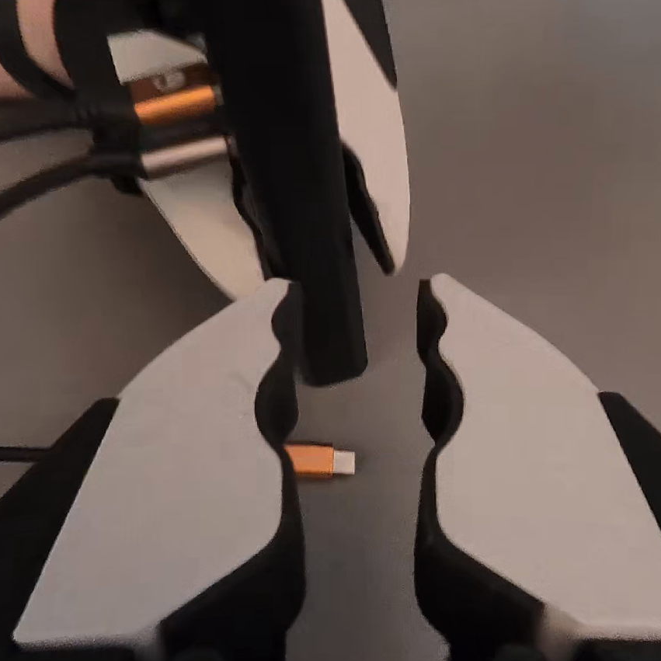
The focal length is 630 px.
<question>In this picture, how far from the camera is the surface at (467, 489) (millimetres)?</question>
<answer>78 millimetres</answer>
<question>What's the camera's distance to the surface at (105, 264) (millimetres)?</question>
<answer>271 millimetres</answer>
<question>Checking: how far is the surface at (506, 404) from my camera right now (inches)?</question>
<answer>3.6 inches</answer>
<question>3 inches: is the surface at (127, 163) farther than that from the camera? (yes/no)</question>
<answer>Yes</answer>
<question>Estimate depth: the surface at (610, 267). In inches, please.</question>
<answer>9.5 inches</answer>
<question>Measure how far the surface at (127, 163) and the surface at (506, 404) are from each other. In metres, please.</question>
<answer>0.117 metres</answer>
